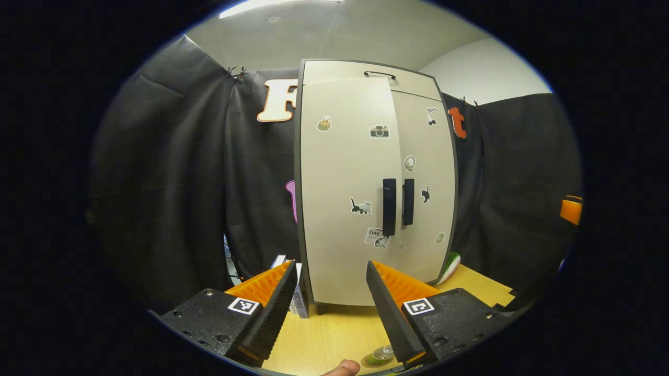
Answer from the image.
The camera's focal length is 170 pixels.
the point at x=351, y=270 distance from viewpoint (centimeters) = 40
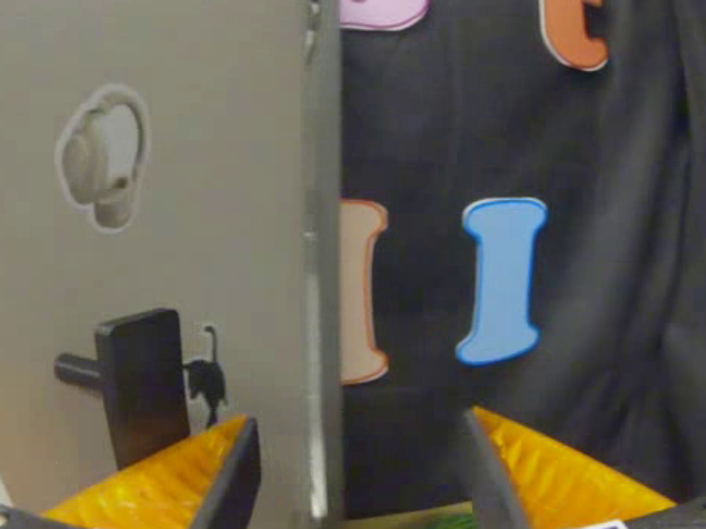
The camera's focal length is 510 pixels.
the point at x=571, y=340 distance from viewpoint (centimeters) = 88
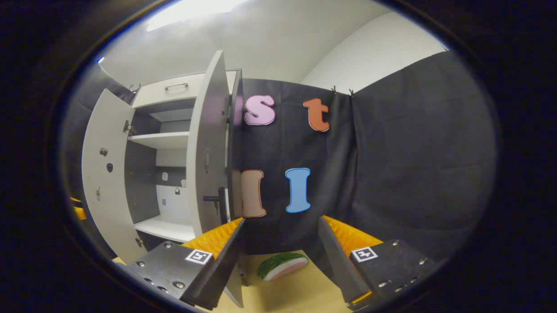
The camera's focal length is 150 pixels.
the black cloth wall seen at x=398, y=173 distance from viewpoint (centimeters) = 66
